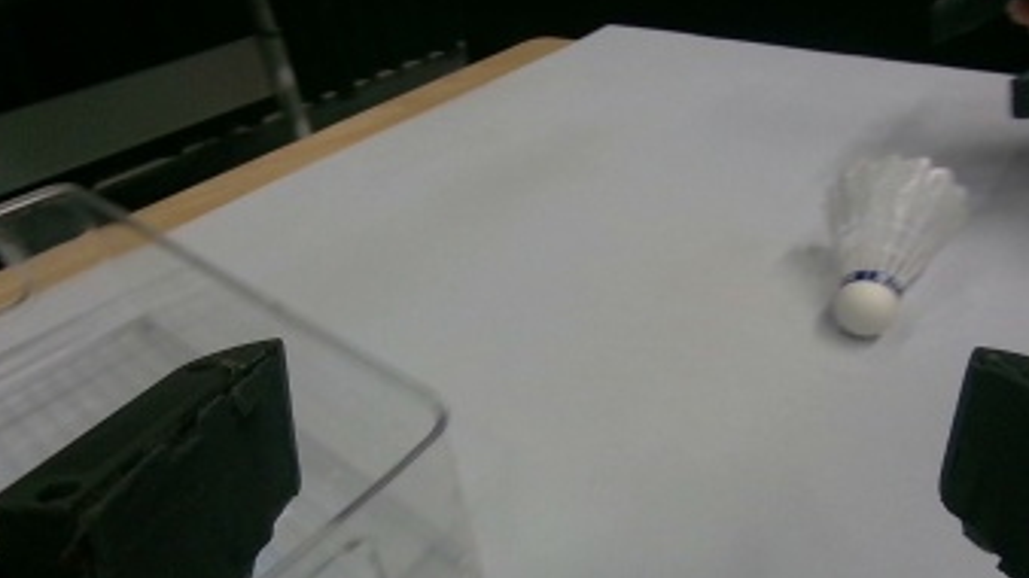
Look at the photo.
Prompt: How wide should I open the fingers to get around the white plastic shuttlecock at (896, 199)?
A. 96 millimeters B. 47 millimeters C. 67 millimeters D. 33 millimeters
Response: B. 47 millimeters

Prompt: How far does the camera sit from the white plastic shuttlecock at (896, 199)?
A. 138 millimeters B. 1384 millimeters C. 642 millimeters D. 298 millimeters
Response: D. 298 millimeters

